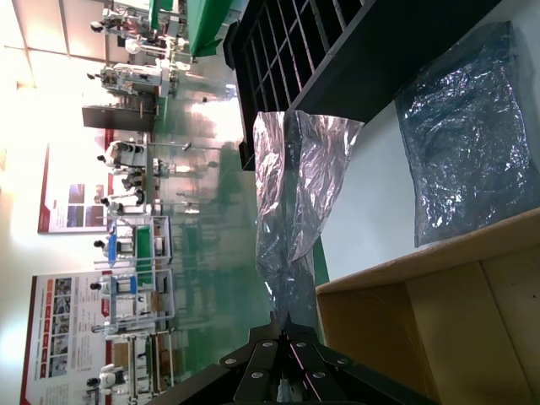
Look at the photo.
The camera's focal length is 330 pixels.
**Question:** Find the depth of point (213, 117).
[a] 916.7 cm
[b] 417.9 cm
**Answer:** b

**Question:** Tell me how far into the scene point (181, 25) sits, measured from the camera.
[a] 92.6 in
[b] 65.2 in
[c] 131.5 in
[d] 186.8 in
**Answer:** d

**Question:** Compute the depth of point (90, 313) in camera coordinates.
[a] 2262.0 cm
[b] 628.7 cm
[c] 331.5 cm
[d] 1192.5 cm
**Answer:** b

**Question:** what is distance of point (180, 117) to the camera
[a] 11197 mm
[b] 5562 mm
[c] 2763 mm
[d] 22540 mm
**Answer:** b

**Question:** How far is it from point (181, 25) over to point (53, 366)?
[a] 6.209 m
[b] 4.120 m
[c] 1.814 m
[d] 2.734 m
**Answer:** a

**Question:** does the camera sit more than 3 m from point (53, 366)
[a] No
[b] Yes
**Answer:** b

